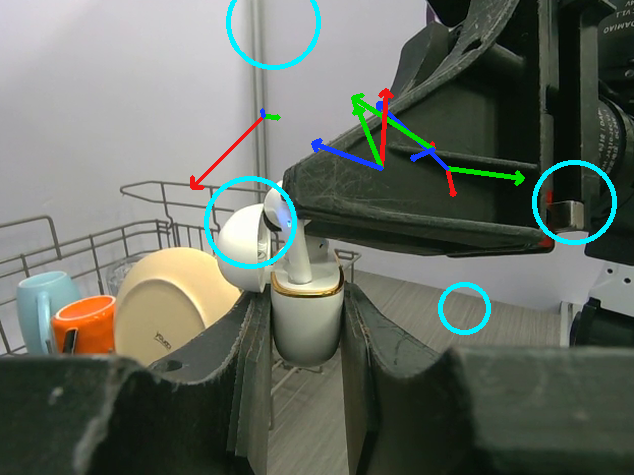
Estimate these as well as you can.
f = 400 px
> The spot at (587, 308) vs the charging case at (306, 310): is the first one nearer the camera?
No
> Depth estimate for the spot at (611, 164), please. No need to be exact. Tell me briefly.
Approximately 6 inches.
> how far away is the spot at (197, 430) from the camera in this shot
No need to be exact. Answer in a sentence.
The depth is 2 inches.
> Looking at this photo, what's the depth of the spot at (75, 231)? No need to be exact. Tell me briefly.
Maybe 26 inches.
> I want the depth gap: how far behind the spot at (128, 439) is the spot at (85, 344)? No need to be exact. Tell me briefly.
Roughly 17 inches farther from the camera.
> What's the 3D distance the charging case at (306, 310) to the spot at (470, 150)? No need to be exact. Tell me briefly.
Somewhere around 3 inches.
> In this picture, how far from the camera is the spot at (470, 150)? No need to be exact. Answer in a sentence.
The camera is 5 inches from the spot at (470, 150).
